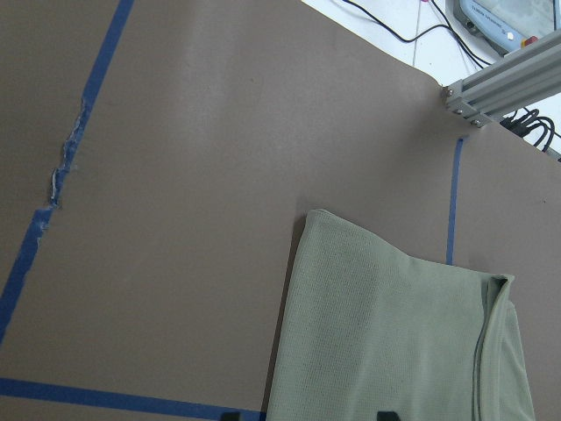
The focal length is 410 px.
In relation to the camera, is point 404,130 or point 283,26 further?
point 404,130

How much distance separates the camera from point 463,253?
0.477 metres

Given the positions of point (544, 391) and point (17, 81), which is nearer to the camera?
point (17, 81)

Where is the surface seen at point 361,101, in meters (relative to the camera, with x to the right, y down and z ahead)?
(0.088, -0.121, 0.443)

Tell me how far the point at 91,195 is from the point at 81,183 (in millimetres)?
11

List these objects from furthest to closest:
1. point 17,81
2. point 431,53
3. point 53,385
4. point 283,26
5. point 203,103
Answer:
point 431,53 → point 283,26 → point 203,103 → point 17,81 → point 53,385

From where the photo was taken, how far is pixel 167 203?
1.052 ft

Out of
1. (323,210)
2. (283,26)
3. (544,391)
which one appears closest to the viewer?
(323,210)

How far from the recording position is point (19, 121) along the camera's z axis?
282 mm

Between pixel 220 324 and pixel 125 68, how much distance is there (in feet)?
0.713

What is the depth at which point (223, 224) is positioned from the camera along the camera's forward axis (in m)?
0.339

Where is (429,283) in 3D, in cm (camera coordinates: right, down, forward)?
(16.1, 7.6, 44.0)

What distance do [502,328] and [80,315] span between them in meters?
0.455

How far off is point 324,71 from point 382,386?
31.7 centimetres

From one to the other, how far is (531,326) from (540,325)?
0.018m

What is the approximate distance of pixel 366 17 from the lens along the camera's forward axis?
2.059 ft

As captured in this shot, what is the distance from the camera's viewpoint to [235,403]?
0.317 metres

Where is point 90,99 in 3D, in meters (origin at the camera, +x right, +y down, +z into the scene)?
(-0.144, -0.086, 0.308)

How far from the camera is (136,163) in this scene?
0.315 meters

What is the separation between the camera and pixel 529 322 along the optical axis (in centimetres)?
50.9

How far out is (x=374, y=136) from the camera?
44.2 cm

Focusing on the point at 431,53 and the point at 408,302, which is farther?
the point at 431,53

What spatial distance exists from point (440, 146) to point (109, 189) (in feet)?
1.234
